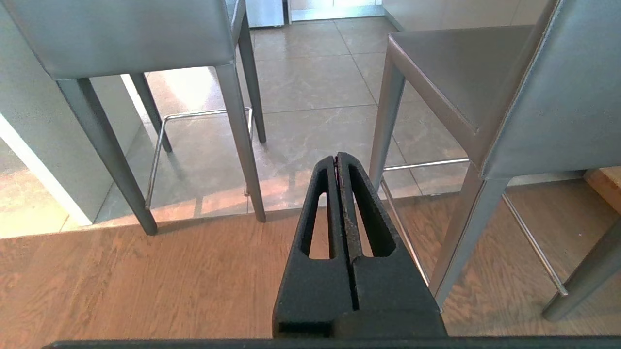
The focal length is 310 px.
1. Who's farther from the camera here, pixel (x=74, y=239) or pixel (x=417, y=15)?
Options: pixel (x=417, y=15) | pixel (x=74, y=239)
pixel (x=417, y=15)
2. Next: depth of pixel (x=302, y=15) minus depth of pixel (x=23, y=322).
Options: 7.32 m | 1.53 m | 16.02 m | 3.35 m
1.53 m
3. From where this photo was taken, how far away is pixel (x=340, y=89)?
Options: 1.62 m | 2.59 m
1.62 m
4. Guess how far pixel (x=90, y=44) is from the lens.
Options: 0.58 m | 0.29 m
0.58 m
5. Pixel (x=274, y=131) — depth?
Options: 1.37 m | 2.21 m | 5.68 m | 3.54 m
1.37 m
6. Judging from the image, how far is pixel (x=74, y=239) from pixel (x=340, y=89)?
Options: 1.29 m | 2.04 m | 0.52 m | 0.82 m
1.29 m
